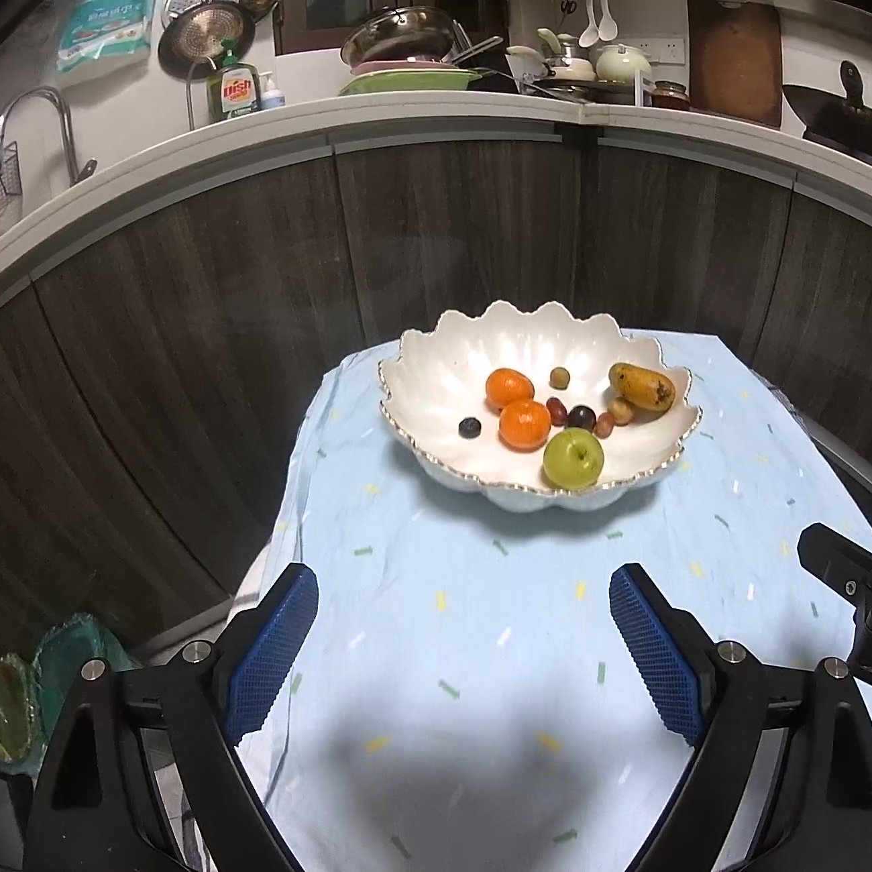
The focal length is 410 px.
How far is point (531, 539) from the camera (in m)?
0.302
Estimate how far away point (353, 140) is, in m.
0.379
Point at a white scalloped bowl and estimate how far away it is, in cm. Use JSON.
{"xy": [436, 379], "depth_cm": 41.0}
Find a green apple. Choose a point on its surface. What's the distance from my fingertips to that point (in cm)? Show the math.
Where the fingertips would meet: pixel (461, 563), depth ~ 13.1 cm
Green apple: pixel (574, 458), depth ~ 29.8 cm
Ahead = object depth - fingertip depth = 29.8 - 13.1 = 16.7 cm
Right of the fingertips ~ 8.3 cm
Down from the fingertips ~ -3.3 cm
Total distance = sqrt(ahead**2 + right**2 + down**2) = sqrt(16.7**2 + 8.3**2 + (-3.3)**2) = 18.9 cm
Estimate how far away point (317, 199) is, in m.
0.405
